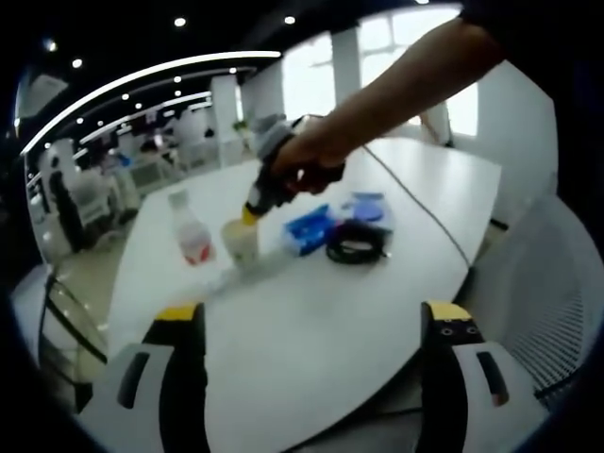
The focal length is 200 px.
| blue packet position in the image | (310, 229) |
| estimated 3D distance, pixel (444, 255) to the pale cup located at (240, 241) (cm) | 38.8 |
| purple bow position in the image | no purple bow in view |
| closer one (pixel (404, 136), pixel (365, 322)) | pixel (365, 322) |
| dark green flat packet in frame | false |
